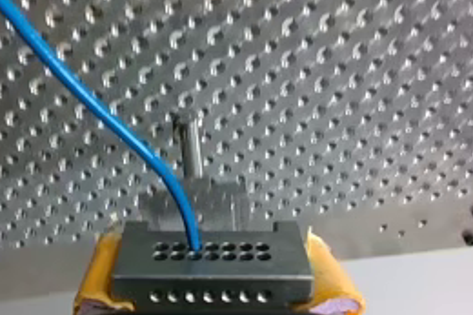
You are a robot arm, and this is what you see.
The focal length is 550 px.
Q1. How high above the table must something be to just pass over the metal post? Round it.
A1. 3 cm.

